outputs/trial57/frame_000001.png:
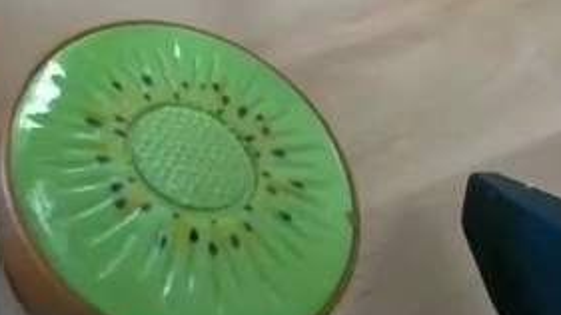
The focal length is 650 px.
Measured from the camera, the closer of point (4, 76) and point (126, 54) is point (126, 54).
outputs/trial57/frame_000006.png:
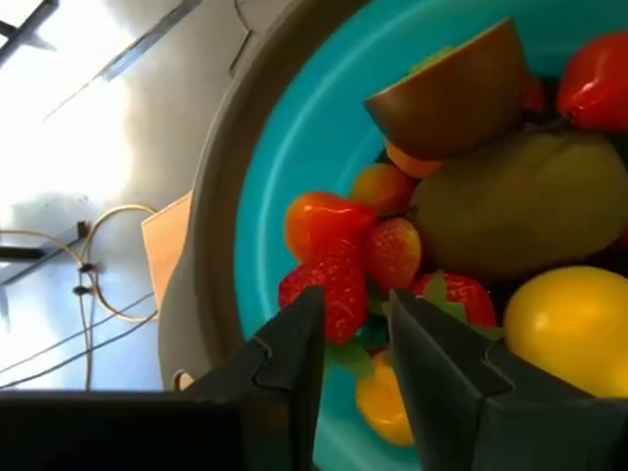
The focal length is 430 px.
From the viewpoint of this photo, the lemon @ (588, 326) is 11.1 centimeters away.
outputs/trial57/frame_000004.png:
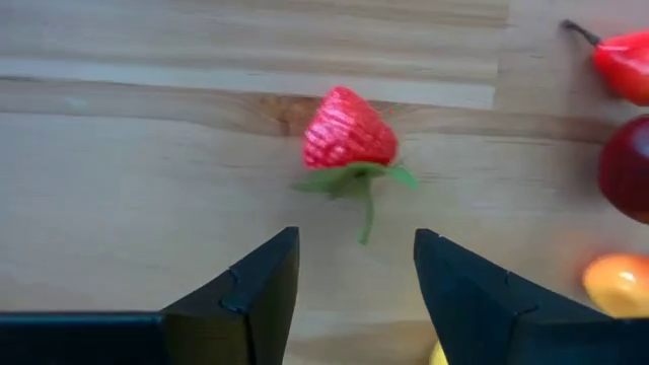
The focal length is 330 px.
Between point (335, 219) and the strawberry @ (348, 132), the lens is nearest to the strawberry @ (348, 132).
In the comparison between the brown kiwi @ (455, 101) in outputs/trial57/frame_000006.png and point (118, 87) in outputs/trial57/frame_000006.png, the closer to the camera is the brown kiwi @ (455, 101) in outputs/trial57/frame_000006.png.
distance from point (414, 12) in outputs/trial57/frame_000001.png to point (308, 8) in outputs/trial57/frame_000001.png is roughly 2.3 centimeters
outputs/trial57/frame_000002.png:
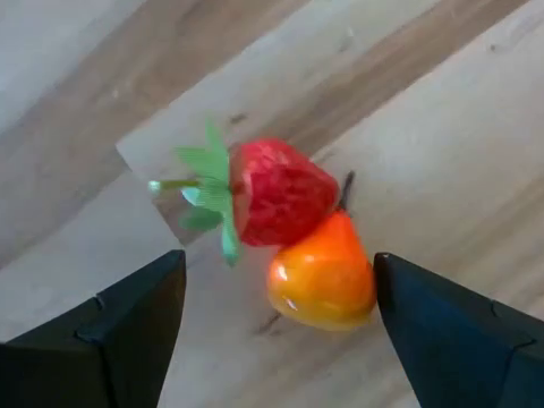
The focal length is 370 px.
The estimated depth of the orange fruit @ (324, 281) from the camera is 9.4 centimeters.
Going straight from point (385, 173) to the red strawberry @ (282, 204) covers 4.5 centimeters.
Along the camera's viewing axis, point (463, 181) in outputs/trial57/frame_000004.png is 13.7 centimeters out.
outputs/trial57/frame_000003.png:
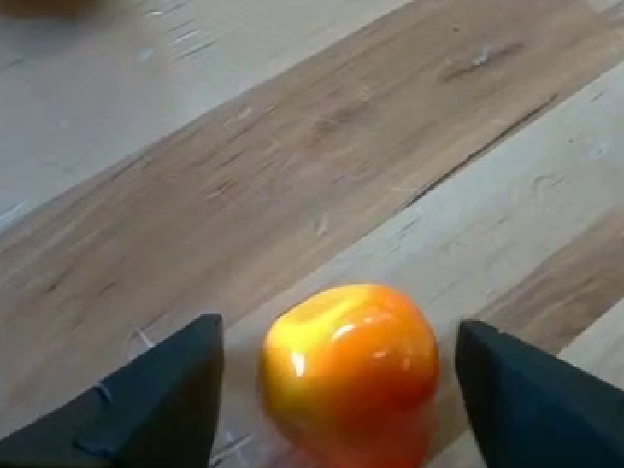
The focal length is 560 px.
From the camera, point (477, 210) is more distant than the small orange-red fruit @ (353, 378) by 3.7 centimeters.
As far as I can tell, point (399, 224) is 12.4 centimeters from the camera.
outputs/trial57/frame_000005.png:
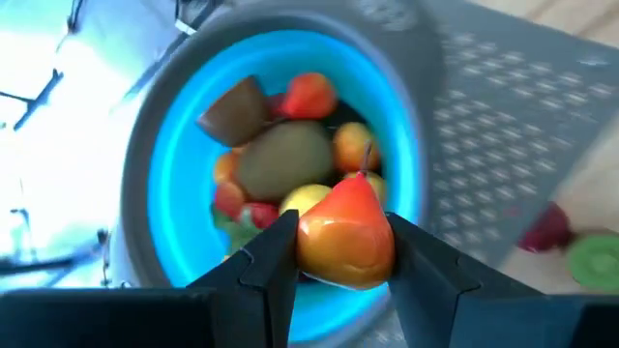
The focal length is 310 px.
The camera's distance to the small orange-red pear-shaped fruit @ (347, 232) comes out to 7.8 centimeters.
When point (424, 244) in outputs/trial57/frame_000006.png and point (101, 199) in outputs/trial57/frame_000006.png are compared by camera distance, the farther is point (101, 199) in outputs/trial57/frame_000006.png.
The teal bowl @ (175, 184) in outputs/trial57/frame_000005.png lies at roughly 22.8 centimeters from the camera.
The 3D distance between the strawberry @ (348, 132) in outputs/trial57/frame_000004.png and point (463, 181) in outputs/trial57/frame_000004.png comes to 6.4 centimeters.
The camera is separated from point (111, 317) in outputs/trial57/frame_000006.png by 178.7 centimeters.
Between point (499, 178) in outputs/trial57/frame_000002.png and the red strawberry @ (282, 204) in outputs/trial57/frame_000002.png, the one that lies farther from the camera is point (499, 178) in outputs/trial57/frame_000002.png.
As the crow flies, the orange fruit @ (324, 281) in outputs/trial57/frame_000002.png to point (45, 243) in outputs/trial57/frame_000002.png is 9.8 centimeters.
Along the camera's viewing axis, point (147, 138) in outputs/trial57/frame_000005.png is 21.3 centimeters out.
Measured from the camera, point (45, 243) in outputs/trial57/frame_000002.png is 12.3 centimeters away.
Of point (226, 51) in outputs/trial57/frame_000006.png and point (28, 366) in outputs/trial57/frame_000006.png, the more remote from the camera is point (28, 366) in outputs/trial57/frame_000006.png.
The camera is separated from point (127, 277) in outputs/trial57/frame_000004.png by 12.9 centimeters.
